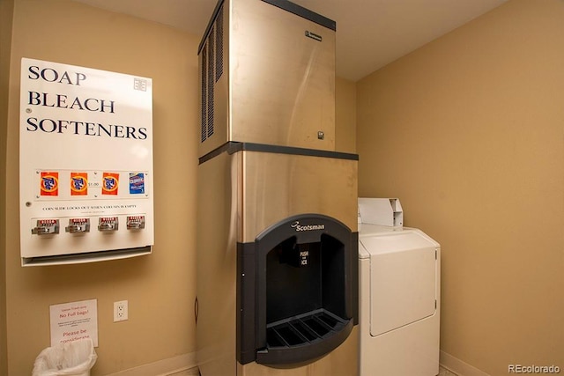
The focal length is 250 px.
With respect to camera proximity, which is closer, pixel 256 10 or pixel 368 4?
pixel 256 10

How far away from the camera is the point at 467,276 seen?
1534 mm

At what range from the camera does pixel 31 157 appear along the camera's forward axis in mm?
1051

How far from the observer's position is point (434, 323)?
150cm

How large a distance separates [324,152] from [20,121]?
1287 mm

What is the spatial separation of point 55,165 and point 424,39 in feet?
7.57

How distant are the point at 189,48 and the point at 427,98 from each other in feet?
5.60

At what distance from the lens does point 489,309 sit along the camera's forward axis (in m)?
1.44

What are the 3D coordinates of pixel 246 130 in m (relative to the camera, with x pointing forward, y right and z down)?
(1.04, -0.15, -0.24)

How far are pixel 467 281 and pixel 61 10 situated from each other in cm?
283

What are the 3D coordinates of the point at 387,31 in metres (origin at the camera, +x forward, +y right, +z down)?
(1.64, 0.70, -1.05)

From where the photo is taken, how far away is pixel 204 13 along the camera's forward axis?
4.80 ft

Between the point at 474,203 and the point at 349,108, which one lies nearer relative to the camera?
the point at 474,203

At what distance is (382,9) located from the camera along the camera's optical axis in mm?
1438

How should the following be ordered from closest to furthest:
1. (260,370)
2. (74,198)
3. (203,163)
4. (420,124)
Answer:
1. (260,370)
2. (74,198)
3. (203,163)
4. (420,124)

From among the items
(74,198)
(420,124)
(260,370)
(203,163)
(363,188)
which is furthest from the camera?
(363,188)

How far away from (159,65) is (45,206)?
1019 millimetres

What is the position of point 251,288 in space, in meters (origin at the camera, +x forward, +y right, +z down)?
(0.89, -0.11, 0.36)

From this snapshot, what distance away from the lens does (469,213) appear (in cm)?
153

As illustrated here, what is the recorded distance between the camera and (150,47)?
1535mm

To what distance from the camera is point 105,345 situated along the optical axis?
1379 mm

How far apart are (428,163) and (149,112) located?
1.82m

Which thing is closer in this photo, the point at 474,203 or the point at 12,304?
the point at 12,304
